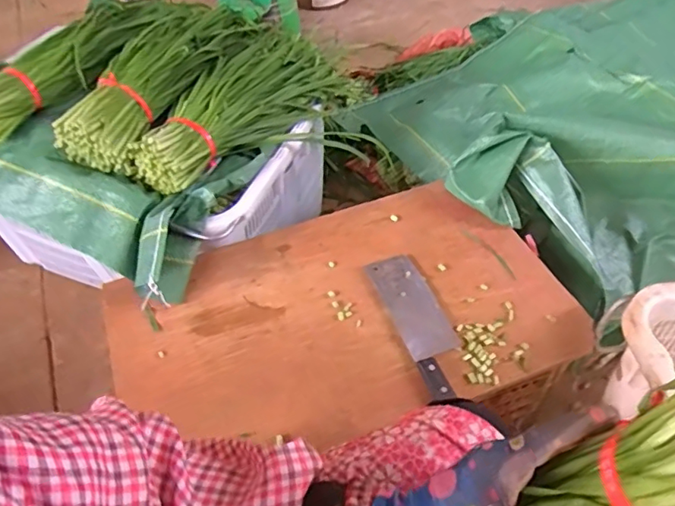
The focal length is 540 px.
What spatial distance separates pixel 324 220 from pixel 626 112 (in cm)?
75.4

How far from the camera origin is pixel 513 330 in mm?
719

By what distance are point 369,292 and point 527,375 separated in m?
0.231

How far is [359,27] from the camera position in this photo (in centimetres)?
176.9

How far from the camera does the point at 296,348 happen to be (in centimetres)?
70.8

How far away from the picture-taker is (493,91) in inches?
48.90

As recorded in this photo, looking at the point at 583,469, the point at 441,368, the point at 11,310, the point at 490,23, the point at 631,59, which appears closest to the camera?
the point at 583,469

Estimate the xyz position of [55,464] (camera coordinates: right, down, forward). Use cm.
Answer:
(-13.7, 10.3, 26.0)

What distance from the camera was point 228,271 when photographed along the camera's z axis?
794 millimetres

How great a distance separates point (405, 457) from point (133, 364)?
1.293 ft

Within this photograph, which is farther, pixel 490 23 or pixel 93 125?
pixel 490 23

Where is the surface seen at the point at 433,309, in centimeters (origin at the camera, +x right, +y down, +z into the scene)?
(13.0, 7.7, 73.6)

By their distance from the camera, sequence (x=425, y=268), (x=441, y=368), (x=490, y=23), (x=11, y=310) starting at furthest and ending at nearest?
(x=490, y=23)
(x=11, y=310)
(x=425, y=268)
(x=441, y=368)

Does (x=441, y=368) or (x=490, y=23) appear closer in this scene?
(x=441, y=368)

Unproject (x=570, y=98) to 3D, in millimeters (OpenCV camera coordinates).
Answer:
(521, -346, 1224)

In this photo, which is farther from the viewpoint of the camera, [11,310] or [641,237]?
[11,310]

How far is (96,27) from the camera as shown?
0.904 meters

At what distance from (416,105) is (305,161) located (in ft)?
1.342

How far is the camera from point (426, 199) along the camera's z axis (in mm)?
875

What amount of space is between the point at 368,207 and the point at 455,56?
0.782 m

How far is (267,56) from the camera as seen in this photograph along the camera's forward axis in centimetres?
93.8

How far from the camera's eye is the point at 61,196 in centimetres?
76.6

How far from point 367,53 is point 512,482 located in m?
1.489
